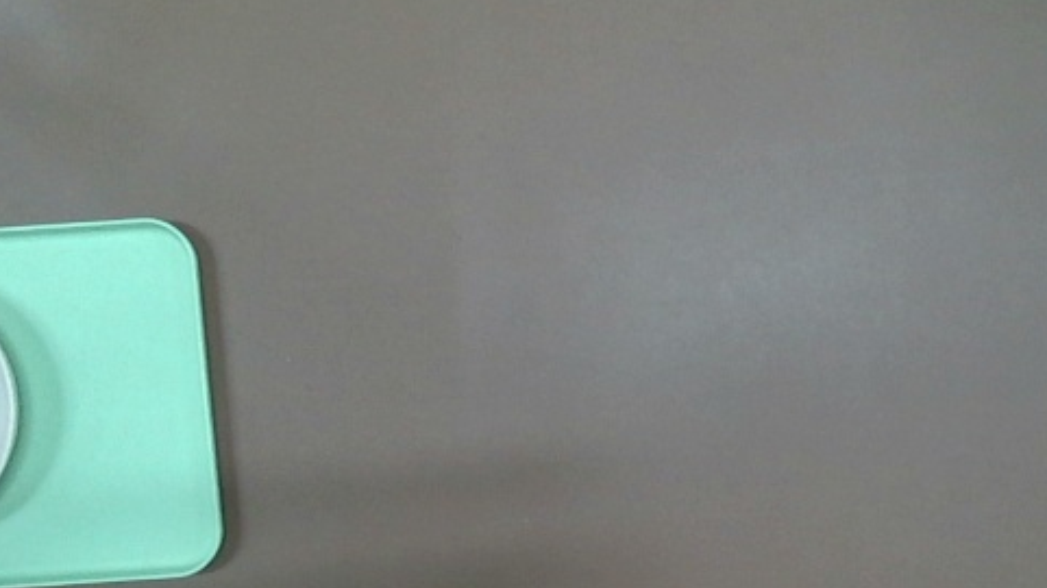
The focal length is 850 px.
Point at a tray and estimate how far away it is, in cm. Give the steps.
Position in the image: (105, 495)
Edges: (50, 225), (73, 583)
Span in pixels = √((73 - 50)² + (583 - 225)²) = 359 px
Real span ≈ 26.6 cm
Depth = focal length · real span / span in pixels = 850 · 26.6 / 359 = 63.0 cm
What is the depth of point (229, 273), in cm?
61.7
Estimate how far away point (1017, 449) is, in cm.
63.1
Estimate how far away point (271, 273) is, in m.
0.62
